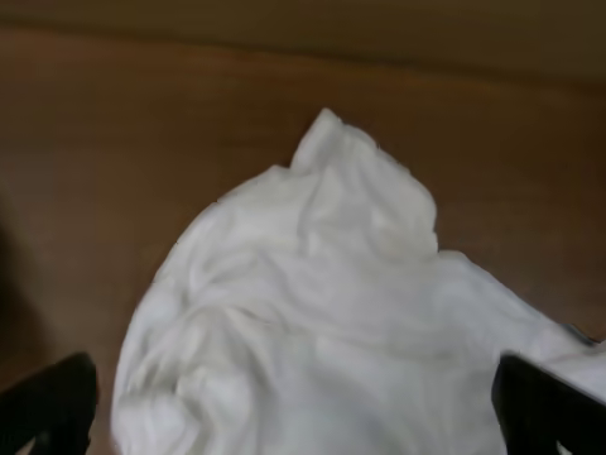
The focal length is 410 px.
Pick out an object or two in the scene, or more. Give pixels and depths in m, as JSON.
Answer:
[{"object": "shirt", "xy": [323, 303], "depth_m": 0.306}]

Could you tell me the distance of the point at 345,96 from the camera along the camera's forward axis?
1.193 ft

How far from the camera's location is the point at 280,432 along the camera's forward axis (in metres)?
0.273

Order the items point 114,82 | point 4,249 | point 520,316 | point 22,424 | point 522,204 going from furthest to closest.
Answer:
point 522,204, point 520,316, point 114,82, point 4,249, point 22,424

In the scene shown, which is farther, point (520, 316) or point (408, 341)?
point (520, 316)

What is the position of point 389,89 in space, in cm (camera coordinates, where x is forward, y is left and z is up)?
(37.9, -7.9, 12.7)

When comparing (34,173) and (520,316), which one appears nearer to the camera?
(34,173)

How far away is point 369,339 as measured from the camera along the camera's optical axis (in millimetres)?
307

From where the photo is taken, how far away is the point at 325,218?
32.6 cm

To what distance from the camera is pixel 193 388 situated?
0.268m

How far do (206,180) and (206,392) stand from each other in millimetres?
151

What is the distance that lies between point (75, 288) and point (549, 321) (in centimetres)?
37.4

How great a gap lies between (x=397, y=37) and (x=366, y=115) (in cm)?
7.3

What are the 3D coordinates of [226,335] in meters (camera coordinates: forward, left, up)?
(0.282, 0.053, -0.075)

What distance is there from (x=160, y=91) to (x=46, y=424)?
11.49 inches

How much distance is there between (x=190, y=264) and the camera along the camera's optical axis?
28.9 centimetres

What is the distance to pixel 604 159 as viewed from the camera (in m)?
0.424

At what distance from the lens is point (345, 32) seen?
348 millimetres
